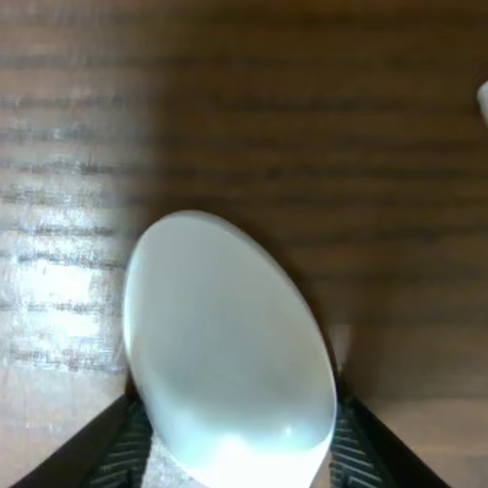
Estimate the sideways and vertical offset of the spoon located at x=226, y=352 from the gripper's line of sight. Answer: Left by 0.1 cm and up by 2.2 cm
